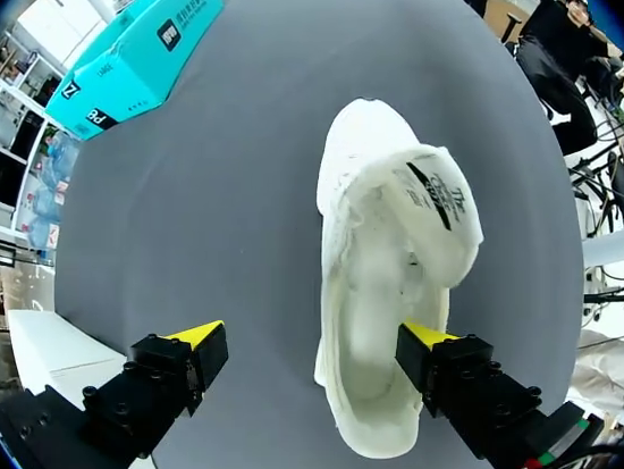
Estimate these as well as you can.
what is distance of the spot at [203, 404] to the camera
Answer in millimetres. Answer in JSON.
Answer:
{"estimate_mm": 208}
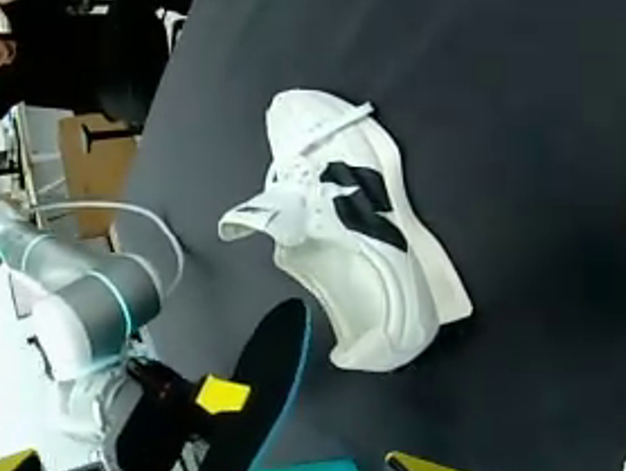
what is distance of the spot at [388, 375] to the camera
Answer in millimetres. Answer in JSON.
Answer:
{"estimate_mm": 476}
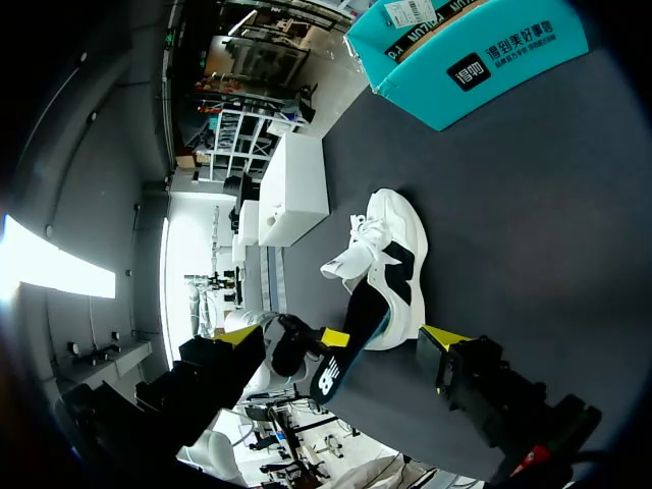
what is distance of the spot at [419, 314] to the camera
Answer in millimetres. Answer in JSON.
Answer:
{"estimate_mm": 329}
